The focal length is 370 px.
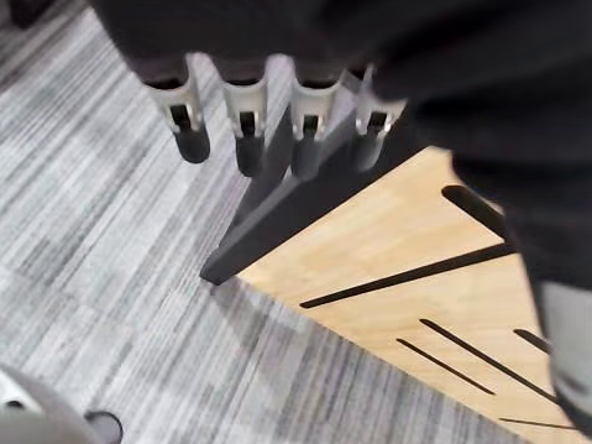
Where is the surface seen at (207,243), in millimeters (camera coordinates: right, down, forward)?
(-155, 37, 644)

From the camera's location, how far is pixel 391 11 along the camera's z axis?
54 millimetres

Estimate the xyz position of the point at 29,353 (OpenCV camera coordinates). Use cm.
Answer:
(-35.1, 17.2, 46.9)

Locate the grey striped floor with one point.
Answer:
[32,233]

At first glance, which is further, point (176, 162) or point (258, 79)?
point (176, 162)

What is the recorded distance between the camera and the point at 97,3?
70 millimetres

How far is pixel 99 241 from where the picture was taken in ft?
1.843

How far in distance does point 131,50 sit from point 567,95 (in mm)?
77

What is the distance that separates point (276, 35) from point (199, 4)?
1.4cm

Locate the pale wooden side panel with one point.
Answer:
[415, 246]

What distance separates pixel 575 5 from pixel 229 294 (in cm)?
63.1

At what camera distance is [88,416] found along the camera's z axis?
0.473 metres

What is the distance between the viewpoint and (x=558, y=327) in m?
0.090

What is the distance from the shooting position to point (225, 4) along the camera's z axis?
2.58 inches

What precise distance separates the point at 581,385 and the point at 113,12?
0.469 feet

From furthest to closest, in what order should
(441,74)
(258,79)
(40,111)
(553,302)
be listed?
(40,111) → (258,79) → (553,302) → (441,74)

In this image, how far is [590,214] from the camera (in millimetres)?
58

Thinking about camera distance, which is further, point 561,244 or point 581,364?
point 581,364

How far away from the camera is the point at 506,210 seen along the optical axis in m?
0.070
